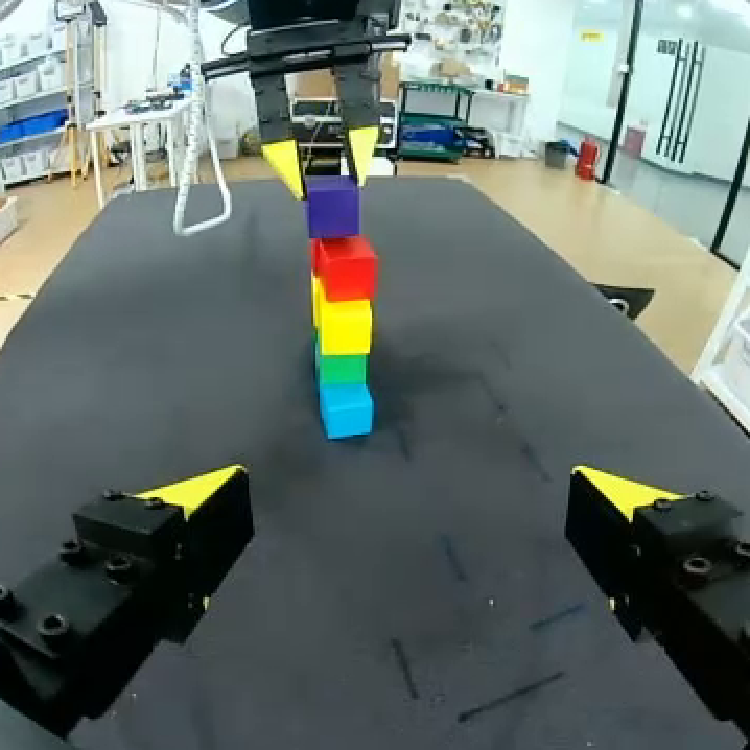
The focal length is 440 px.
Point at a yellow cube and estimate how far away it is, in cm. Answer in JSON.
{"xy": [343, 322], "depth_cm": 25.8}
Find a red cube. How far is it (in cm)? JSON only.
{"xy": [343, 262], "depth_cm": 25.3}
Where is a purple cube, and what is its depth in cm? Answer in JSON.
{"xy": [331, 197], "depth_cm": 24.5}
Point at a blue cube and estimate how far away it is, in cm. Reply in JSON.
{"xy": [343, 402], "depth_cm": 27.7}
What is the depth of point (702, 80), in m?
2.937
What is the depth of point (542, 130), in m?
4.957
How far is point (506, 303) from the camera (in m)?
0.465
